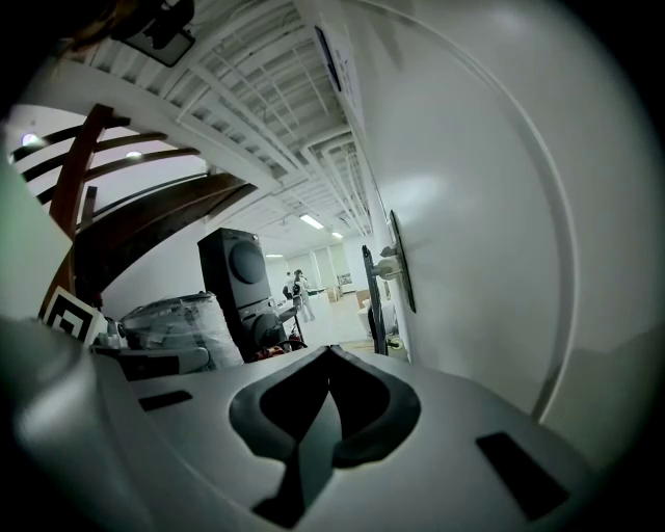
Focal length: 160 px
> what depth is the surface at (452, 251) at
roughly 16.4 centimetres
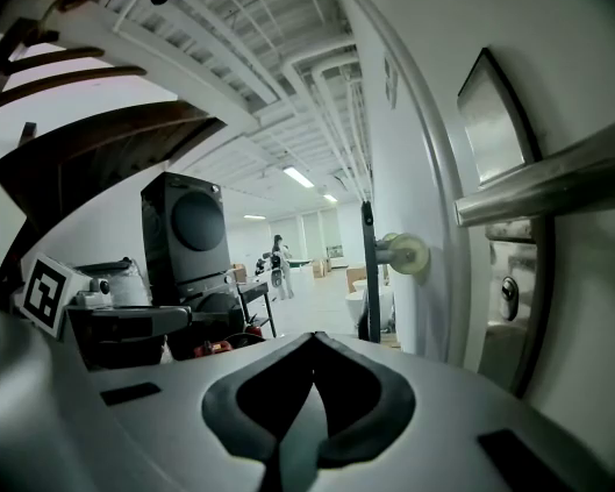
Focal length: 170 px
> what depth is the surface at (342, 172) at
roughly 376.5 centimetres
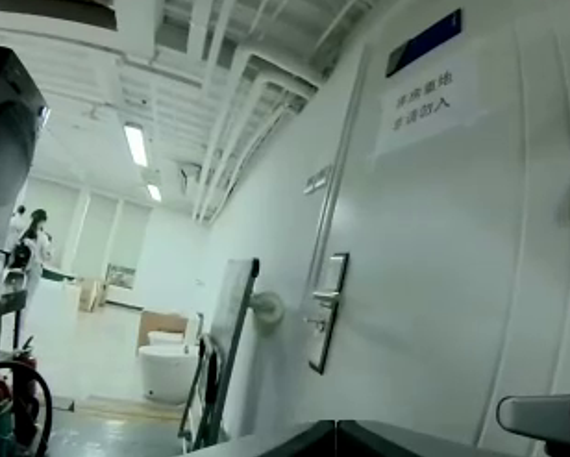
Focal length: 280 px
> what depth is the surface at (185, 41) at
roughly 181.0 centimetres
